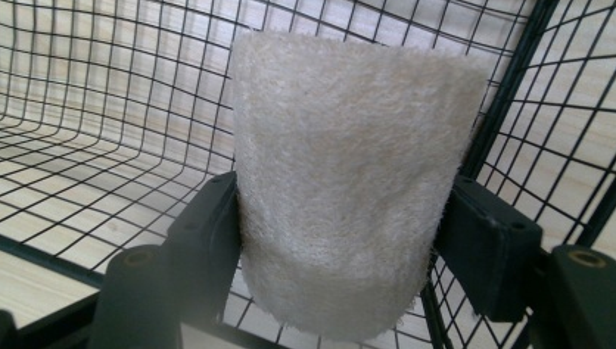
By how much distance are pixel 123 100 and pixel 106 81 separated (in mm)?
13

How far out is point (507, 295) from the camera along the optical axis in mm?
70

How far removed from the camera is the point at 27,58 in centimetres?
17.7

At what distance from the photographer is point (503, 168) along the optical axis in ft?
0.466

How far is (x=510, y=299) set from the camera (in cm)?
7.0

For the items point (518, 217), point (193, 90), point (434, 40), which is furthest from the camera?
point (193, 90)

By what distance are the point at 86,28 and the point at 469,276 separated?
0.205 metres

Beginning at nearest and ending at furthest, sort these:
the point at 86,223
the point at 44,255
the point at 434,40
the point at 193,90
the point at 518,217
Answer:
the point at 518,217, the point at 44,255, the point at 434,40, the point at 193,90, the point at 86,223

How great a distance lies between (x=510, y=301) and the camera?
0.070 metres

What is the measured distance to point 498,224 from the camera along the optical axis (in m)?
0.068

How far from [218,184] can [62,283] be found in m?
0.204

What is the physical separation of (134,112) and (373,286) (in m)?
0.159

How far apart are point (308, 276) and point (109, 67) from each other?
16.4 centimetres

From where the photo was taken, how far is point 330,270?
0.067 m

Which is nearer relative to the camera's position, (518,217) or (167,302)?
(167,302)

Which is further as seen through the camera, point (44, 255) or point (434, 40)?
point (434, 40)

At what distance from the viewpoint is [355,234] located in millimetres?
64

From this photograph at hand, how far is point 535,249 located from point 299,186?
5.1 centimetres

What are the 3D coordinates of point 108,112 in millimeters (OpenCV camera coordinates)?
(-110, -34, 175)

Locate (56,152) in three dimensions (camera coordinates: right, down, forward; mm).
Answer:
(-150, -13, 190)

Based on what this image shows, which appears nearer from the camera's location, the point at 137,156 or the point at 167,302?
the point at 167,302

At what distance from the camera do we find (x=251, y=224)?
0.073 meters

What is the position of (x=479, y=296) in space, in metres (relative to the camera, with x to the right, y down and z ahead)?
(0.041, 0.029, 0.076)
